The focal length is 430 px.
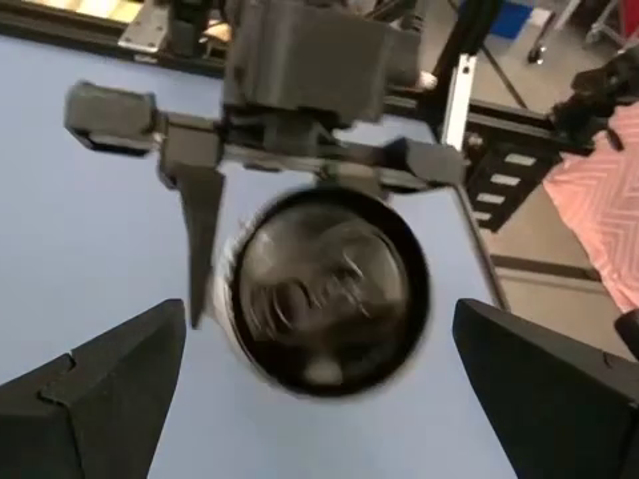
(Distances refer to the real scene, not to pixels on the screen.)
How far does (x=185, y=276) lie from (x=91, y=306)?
3.33 inches

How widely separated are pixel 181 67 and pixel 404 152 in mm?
455

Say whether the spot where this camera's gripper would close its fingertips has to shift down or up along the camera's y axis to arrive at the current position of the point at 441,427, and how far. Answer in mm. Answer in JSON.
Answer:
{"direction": "down", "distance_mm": 137}

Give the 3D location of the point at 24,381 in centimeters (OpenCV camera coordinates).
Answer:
(-4.5, 2.2, 6.1)

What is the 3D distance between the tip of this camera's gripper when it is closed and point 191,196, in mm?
118

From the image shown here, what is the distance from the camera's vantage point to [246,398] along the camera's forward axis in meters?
0.329

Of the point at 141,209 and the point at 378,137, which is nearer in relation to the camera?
the point at 141,209

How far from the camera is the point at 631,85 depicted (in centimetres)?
65.8

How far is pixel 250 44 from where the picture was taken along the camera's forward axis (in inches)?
6.86

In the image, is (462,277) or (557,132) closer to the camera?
(462,277)

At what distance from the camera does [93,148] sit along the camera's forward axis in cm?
18.9

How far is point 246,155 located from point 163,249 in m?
0.227

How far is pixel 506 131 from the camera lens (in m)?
0.758

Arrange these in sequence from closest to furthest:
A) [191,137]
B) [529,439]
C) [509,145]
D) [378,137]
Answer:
[529,439] < [191,137] < [378,137] < [509,145]

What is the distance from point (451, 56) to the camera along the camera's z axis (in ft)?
2.031

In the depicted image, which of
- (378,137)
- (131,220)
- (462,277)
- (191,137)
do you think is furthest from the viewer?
(378,137)

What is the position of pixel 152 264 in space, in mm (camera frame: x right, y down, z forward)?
(-154, 23, 385)

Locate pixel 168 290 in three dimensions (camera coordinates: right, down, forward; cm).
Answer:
(-13.5, 4.5, 37.2)

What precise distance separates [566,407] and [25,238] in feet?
1.344

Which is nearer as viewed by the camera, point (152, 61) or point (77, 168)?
point (77, 168)

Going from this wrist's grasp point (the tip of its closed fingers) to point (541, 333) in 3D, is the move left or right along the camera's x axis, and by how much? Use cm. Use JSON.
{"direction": "right", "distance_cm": 4.3}

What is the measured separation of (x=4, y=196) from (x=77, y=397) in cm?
40.8

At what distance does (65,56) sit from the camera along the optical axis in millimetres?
537

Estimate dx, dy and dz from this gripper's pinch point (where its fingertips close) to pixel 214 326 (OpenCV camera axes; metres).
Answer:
(-0.091, 0.055, 0.256)

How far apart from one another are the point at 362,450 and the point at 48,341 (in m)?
0.253

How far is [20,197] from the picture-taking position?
0.375 metres

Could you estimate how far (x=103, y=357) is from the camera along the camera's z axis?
0.229ft
